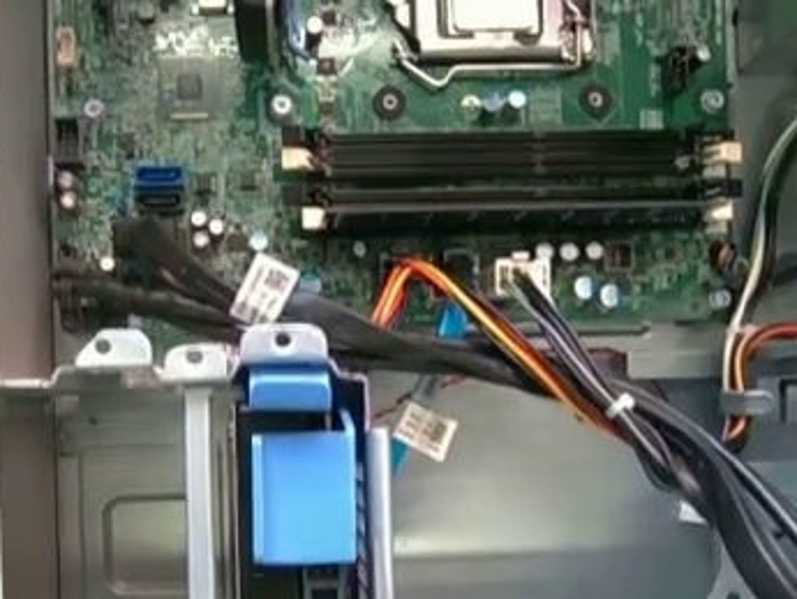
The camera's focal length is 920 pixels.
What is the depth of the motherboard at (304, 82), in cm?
33.3
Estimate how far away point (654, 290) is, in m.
0.331
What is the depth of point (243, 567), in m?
0.188
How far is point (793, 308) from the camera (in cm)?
34.1
